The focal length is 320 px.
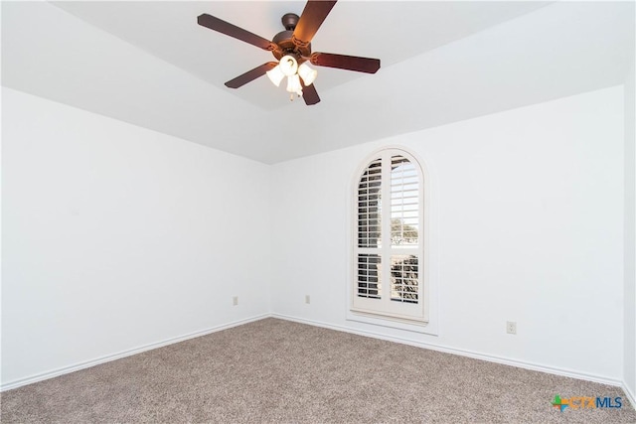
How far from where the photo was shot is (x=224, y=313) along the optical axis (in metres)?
4.18

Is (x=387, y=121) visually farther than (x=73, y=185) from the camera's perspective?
Yes

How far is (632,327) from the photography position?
2303 mm

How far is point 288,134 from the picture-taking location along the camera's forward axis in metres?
4.12

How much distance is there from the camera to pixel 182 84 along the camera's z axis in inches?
120

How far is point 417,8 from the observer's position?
2.14 m

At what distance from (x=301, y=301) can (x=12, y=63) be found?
3.74 meters

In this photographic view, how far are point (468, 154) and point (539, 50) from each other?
1.06 m

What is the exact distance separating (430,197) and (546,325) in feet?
4.96

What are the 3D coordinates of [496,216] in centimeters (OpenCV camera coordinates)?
(169, 5, 307)

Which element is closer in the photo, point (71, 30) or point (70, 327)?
point (71, 30)

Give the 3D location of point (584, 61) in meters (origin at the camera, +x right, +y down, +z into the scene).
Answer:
(1.99, -1.12, 2.42)

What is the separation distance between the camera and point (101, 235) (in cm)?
308

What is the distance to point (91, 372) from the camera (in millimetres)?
2793

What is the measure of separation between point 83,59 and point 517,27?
3.24m

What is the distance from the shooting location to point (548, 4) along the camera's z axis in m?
2.09

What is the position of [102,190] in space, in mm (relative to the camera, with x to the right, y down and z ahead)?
(-2052, -209, 3098)

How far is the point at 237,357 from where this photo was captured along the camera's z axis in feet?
10.3

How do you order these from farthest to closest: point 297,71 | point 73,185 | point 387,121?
point 387,121 > point 73,185 > point 297,71

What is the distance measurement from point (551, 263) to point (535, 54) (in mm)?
1707

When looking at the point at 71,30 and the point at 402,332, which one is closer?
the point at 71,30

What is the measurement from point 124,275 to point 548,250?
3944mm

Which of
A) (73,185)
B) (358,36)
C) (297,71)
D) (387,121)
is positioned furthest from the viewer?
(387,121)
